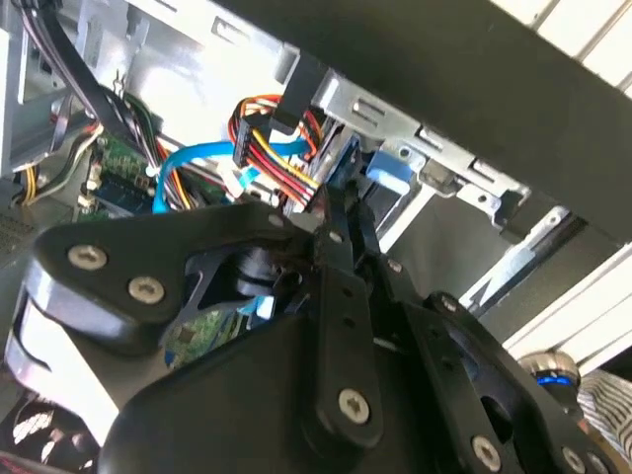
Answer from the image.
Question: I'd like the distance from the camera to point (85, 451). (Unit: cm) Round it.
Answer: 32

Question: How far is point (50, 80) from me, looking through this camera? (Unit: cm) Round it.
Answer: 22

Question: Say the depth of point (90, 26). (Unit: cm) Round it.
Answer: 22

Question: How far back from the lens is point (306, 347)? (Unit: cm) Round it.
Answer: 8

